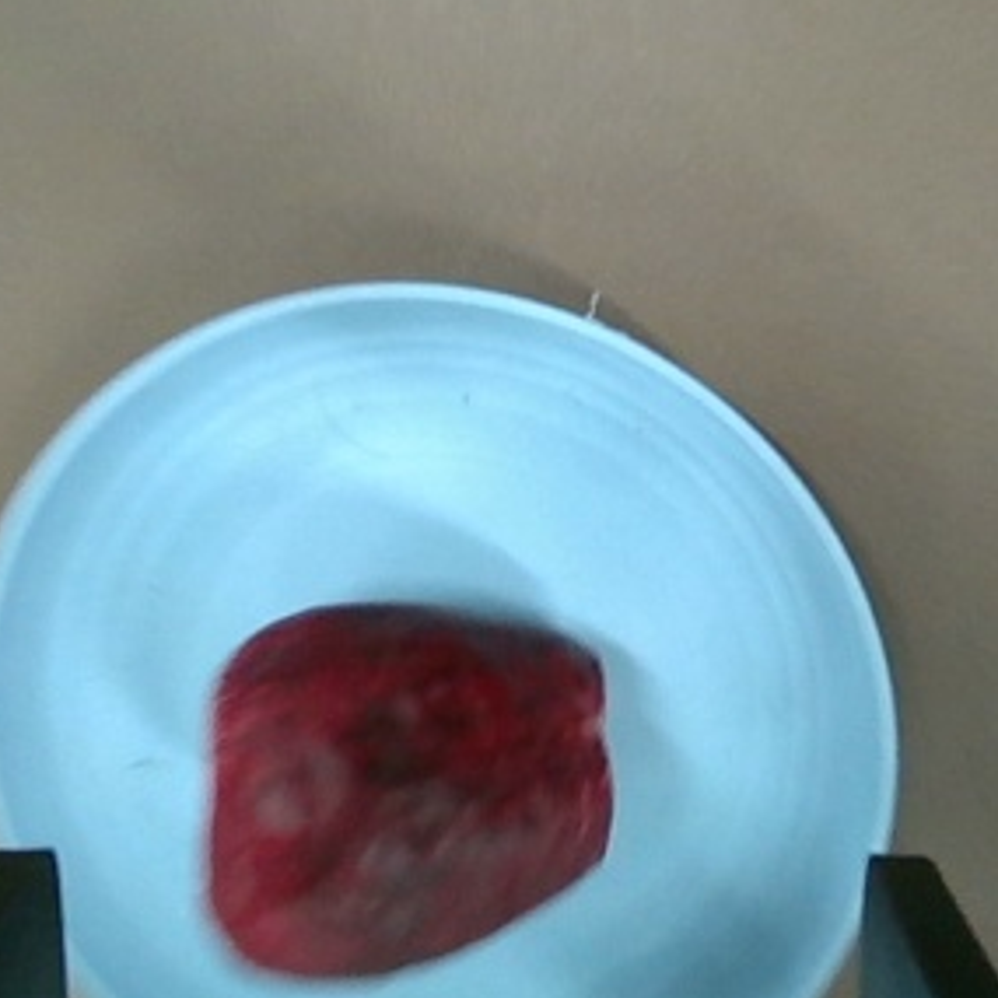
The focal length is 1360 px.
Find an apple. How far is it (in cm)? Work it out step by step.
Location: (407, 786)
Edges: (211, 793), (611, 793)
Size in pixels = 611 - 211 = 400 px
Actual size ~ 7.5 cm
Depth = focal length * actual size / size in pixels = 1360 * 7.5 / 400 = 25.5 cm
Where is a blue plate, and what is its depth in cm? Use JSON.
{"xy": [428, 439], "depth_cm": 29.0}
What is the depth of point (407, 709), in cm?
24.0
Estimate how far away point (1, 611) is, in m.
0.292
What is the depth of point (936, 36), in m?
0.271
